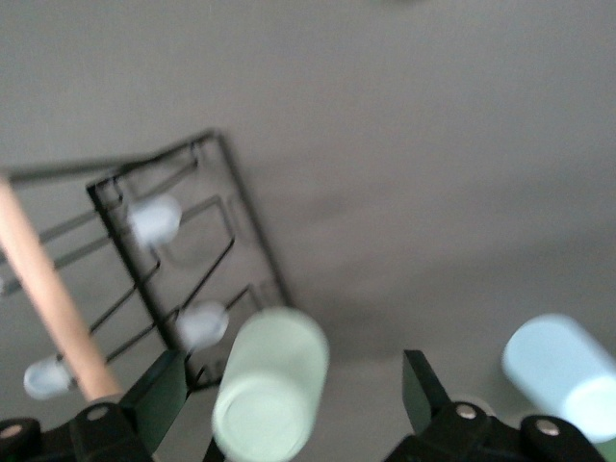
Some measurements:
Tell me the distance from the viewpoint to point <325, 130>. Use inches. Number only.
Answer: 12.7
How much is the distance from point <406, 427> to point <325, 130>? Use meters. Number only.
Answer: 0.316
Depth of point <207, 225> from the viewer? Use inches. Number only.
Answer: 13.6
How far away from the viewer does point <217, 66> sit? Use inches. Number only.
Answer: 12.4
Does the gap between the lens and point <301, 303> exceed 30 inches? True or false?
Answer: false
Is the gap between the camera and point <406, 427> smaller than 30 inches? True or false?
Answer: true
